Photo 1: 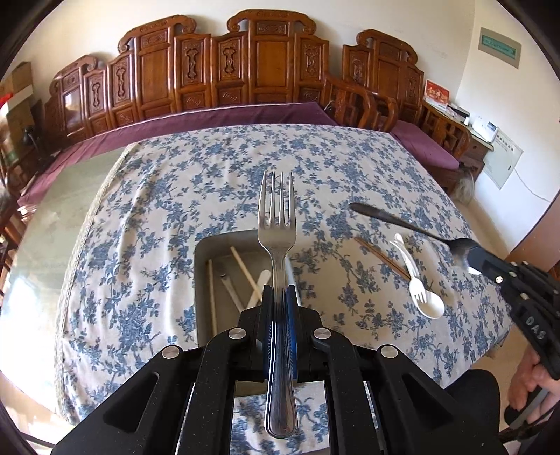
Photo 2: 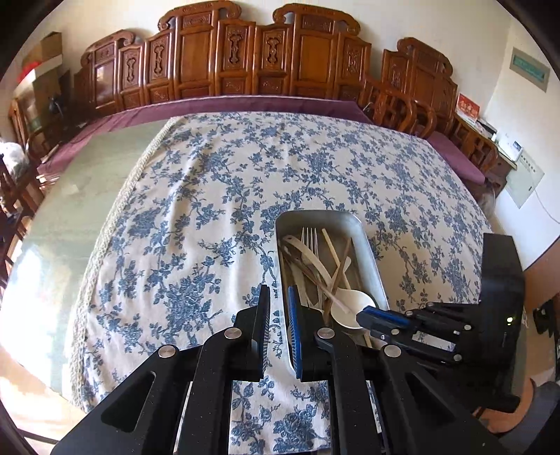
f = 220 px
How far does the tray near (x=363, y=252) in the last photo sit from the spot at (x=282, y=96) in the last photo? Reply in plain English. Straight-line distance, the spot at (x=282, y=96) in the last photo to the tray near (x=363, y=252) in the last photo: 1.141 meters.
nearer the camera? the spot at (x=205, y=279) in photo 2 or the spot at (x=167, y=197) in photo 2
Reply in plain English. Comparing the spot at (x=205, y=279) in photo 2 with the spot at (x=167, y=197) in photo 2, the nearer to the camera is the spot at (x=205, y=279) in photo 2.
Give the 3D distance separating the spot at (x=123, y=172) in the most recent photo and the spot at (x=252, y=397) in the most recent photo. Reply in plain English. Taking depth into account, the spot at (x=123, y=172) in the most recent photo and the spot at (x=252, y=397) in the most recent photo are 0.527 meters apart.
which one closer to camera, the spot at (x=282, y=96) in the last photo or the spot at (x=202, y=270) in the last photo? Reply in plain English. Measured from the camera, the closer of the spot at (x=282, y=96) in the last photo and the spot at (x=202, y=270) in the last photo is the spot at (x=202, y=270) in the last photo.
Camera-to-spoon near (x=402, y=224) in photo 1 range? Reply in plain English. The distance between the lens and the spoon near (x=402, y=224) in photo 1 is 0.404 meters.
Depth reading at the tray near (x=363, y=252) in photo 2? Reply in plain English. The picture puts the tray near (x=363, y=252) in photo 2 at a depth of 0.278 meters.
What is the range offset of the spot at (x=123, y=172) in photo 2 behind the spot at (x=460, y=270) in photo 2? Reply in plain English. The distance from the camera to the spot at (x=123, y=172) in photo 2 exceeds that to the spot at (x=460, y=270) in photo 2 by 0.084 meters.
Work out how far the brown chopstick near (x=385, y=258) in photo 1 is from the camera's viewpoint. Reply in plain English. Relative to the camera, the brown chopstick near (x=385, y=258) in photo 1 sits at a depth of 0.346 meters.
